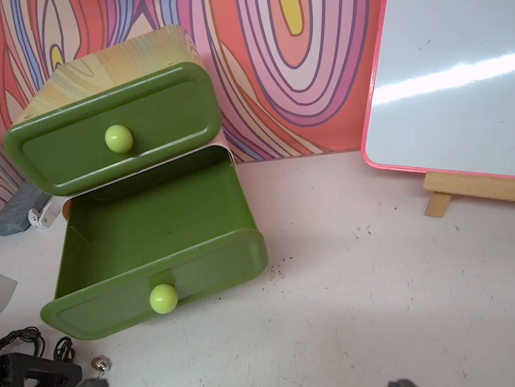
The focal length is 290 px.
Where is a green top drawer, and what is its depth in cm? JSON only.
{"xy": [165, 106], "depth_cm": 28.3}
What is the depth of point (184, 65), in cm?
26.9
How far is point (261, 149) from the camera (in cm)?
57.1
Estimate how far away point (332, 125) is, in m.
0.514
